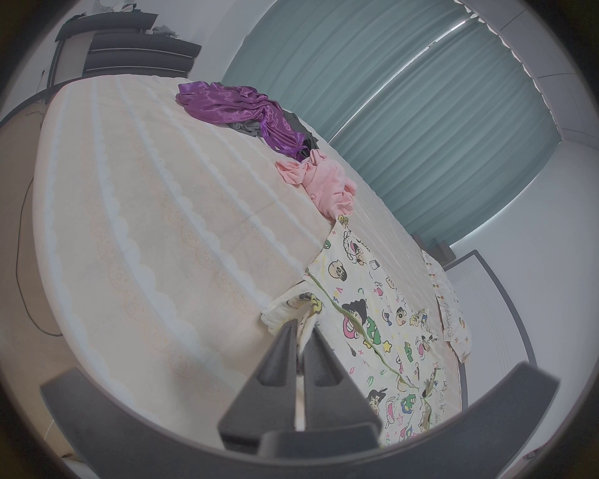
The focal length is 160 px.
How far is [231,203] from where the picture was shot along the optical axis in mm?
215

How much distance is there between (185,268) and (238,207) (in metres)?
0.115

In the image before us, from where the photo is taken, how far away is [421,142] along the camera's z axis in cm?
107.8

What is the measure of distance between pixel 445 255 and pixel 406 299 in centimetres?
139.3

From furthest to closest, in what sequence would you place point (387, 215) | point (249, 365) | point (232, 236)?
point (387, 215), point (232, 236), point (249, 365)

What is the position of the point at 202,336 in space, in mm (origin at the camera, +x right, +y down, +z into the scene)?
(-79, 80, 109)

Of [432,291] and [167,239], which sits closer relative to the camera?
[167,239]

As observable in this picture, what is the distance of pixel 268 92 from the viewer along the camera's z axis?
1.336 m

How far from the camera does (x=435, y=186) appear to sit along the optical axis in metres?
1.198

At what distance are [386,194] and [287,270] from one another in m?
1.589

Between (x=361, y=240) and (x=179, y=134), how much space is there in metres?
0.477

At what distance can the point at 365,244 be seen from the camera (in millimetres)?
423

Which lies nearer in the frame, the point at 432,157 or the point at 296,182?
the point at 296,182

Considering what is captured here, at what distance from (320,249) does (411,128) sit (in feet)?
5.166

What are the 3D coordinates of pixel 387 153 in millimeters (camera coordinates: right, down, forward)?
(813, -783, 1257)

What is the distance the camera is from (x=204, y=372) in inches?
3.63

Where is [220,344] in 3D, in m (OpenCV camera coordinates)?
(-0.066, 0.089, 0.113)

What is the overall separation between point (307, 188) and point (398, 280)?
1.280 feet

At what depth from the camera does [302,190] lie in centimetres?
36.9

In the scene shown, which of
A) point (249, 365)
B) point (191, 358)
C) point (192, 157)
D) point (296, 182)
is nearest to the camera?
point (191, 358)

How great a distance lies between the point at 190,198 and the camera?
174 mm

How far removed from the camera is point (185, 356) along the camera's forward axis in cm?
9.2

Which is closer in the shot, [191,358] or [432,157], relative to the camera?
[191,358]
